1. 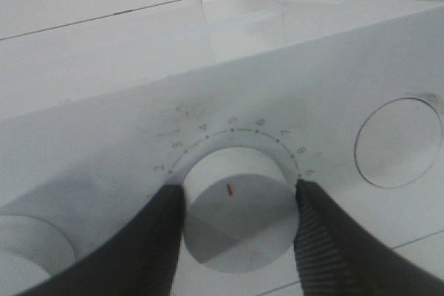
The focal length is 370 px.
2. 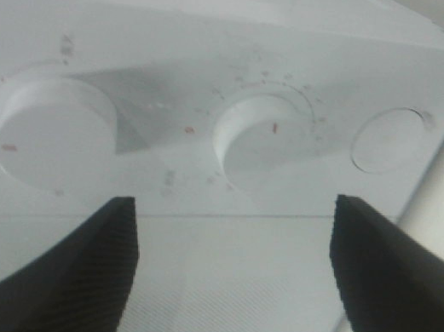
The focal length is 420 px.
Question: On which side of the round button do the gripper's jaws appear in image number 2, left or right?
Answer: Right.

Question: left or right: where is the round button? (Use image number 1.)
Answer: Right.

